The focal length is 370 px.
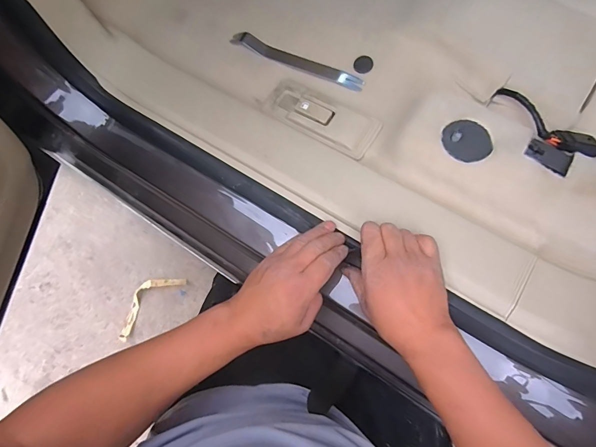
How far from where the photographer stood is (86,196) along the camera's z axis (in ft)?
3.16

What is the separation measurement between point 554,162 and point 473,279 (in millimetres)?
184

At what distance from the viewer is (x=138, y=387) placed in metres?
0.37

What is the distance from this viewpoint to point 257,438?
0.31m

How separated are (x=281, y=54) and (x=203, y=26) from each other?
0.483 feet

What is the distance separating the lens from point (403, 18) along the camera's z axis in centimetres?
56.0

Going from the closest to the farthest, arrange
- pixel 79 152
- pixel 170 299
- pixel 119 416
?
pixel 119 416 < pixel 79 152 < pixel 170 299

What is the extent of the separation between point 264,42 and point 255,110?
12.1 centimetres

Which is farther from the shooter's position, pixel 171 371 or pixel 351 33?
pixel 351 33

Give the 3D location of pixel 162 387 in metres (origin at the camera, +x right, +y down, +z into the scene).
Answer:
(-0.138, 0.167, 0.376)

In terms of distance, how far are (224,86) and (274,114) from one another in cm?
9.7

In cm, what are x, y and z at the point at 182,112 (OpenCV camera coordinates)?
(-17.6, -16.9, 56.2)

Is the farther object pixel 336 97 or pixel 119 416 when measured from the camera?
pixel 336 97

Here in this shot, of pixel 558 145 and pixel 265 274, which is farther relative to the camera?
pixel 558 145

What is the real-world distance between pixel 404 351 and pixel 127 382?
0.28 m

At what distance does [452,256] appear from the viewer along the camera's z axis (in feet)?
1.49

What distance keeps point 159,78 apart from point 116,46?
82mm

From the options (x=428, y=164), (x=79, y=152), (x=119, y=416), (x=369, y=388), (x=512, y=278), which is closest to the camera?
(x=119, y=416)

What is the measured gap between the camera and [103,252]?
92.2 cm

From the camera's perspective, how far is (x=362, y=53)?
0.57 meters

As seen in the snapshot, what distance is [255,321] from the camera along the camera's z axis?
0.41 m

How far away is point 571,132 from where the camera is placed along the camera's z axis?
495 mm

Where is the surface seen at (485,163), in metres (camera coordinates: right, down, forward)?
(0.234, -0.075, 0.463)
